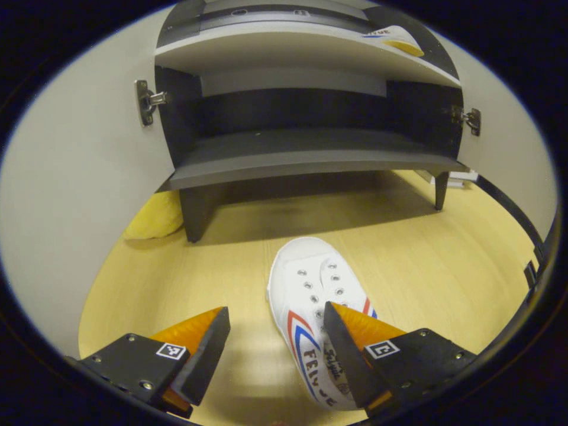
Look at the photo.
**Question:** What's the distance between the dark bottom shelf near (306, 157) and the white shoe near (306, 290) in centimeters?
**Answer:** 15.4 centimeters

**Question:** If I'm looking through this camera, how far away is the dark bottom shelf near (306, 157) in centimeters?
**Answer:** 19.6 centimeters

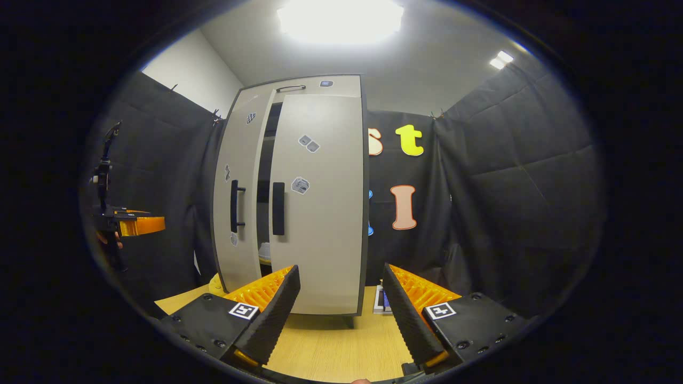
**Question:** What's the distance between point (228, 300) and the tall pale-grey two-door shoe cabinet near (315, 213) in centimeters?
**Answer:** 35.3 centimeters

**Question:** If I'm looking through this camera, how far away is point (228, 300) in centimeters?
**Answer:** 6.3 centimeters

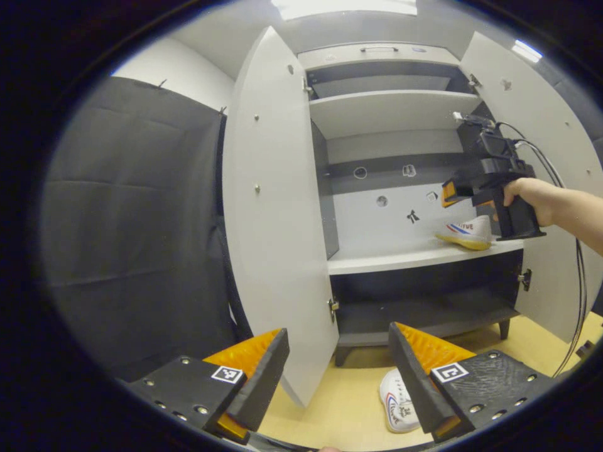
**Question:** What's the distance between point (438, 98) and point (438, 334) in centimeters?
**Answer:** 65.2 centimeters

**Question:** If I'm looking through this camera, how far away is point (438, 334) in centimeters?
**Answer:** 29.0 centimeters

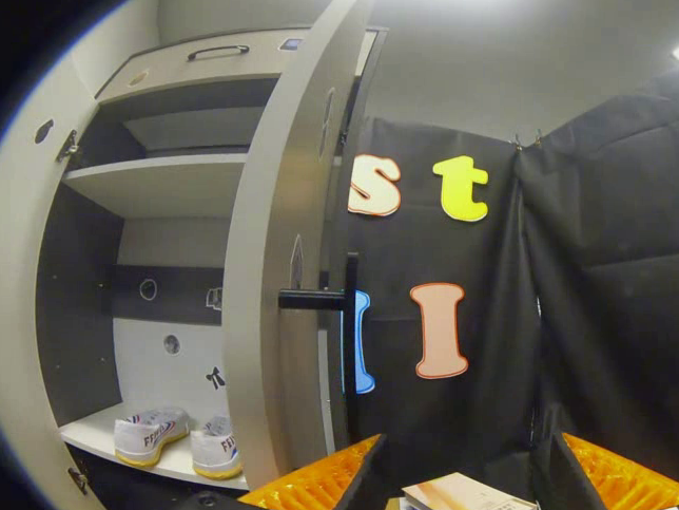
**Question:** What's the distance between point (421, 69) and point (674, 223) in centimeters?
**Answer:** 110.8 centimeters

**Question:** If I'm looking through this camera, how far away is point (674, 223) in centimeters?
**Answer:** 41.5 centimeters

